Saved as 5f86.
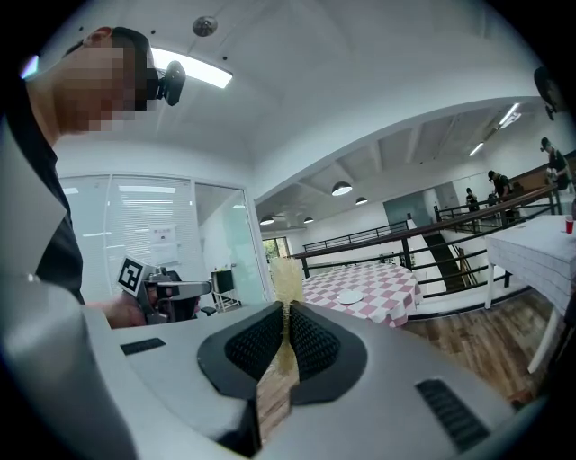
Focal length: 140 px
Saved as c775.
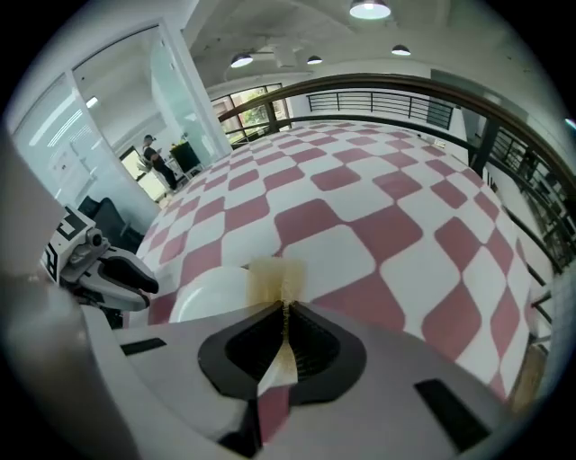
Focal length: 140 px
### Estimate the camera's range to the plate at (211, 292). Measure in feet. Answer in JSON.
{"result_ft": 0.5}

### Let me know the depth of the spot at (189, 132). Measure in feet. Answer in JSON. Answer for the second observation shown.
{"result_ft": 4.2}

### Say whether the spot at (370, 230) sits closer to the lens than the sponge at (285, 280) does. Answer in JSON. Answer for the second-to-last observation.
{"result": false}

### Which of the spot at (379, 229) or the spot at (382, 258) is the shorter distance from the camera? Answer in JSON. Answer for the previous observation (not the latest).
{"result": "spot at (382, 258)"}

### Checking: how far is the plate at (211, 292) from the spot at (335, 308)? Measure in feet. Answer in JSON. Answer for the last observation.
{"result_ft": 0.5}

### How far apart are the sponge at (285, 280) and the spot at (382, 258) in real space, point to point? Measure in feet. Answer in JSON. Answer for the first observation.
{"result_ft": 5.3}

